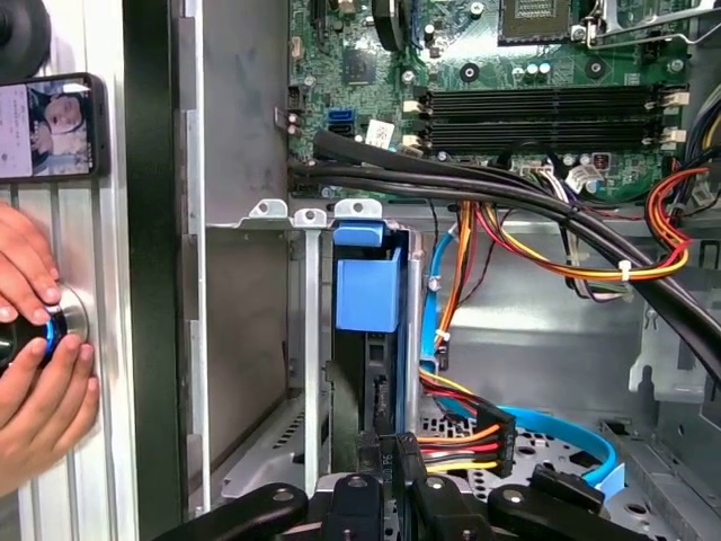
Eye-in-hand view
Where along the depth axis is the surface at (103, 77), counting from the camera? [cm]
About 34.5 cm.
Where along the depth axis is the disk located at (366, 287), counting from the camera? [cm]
About 16.2 cm.
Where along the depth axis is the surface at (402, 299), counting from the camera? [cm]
About 17.2 cm.
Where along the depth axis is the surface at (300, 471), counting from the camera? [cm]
About 20.5 cm.
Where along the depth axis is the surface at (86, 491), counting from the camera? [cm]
About 38.5 cm.
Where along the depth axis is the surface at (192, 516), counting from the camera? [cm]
About 17.2 cm.
